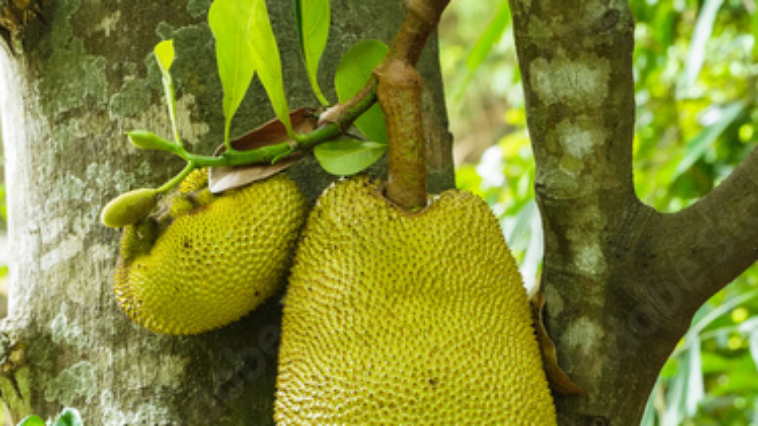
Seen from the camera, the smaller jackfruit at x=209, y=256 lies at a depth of one hundred twenty-four centimetres.
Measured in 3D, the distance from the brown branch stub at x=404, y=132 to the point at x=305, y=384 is twenty-four centimetres.
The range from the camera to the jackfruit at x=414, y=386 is one hundred eighteen centimetres.
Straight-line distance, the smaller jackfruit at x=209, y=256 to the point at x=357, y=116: eighteen centimetres.
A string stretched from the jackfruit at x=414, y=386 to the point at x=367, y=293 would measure ten centimetres.
